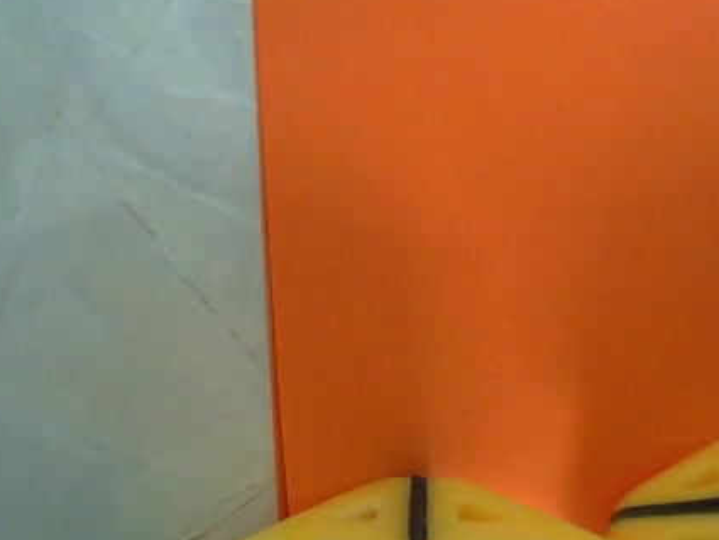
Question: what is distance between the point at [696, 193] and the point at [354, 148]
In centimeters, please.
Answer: Roughly 6.9 cm in a straight line.

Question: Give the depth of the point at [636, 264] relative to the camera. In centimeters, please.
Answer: 10.7 cm or so.

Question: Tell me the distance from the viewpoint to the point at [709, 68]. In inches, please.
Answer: 4.0 in or so.

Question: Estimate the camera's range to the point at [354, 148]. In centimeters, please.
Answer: Its depth is about 7.3 cm.

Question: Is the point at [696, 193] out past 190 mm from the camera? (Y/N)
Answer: N

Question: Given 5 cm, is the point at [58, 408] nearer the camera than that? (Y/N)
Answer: N

